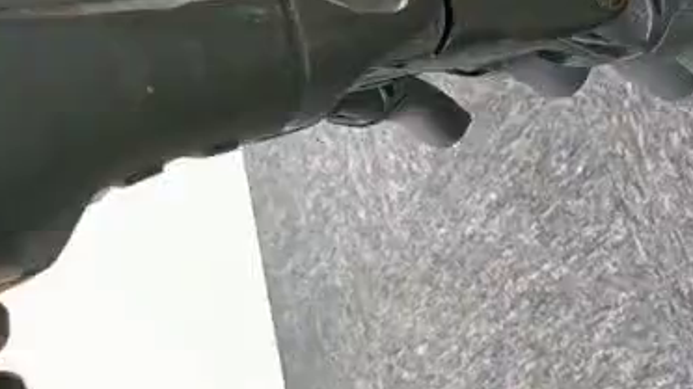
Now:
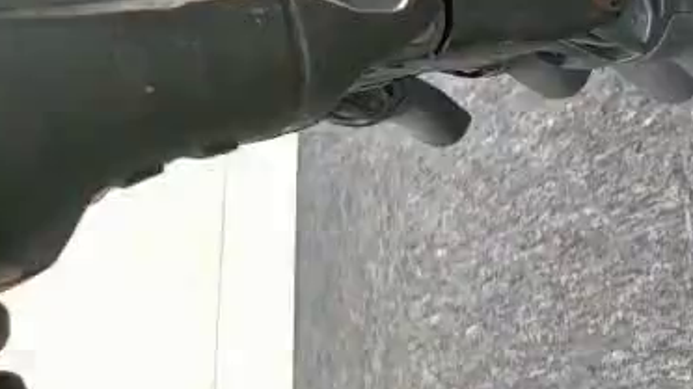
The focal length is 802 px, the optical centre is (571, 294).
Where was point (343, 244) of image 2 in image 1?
[328, 369]
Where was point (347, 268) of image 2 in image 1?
out of view
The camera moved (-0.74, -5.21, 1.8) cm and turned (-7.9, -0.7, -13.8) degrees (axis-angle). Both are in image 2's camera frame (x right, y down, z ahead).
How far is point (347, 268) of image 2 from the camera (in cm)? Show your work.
Match in image 1: out of view, so can't triangulate
Estimated depth ~ 92.9 cm
